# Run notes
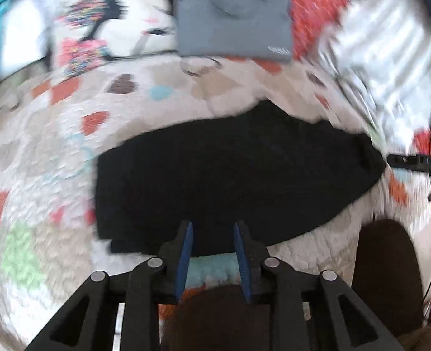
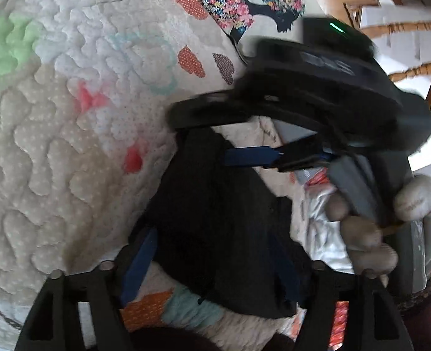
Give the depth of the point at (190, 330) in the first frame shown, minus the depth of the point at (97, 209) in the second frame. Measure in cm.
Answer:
5.7 centimeters
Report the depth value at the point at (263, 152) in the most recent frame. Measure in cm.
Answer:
17.7 centimeters
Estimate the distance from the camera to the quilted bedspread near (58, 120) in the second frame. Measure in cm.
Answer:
8.0 centimeters
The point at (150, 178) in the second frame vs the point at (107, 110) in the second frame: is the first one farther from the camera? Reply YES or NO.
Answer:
YES
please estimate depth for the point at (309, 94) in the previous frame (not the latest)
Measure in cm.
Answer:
43.6 centimeters
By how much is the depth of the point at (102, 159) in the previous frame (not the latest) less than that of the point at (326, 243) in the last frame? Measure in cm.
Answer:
43.1 centimeters
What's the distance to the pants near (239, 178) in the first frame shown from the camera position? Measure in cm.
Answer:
24.4 centimeters
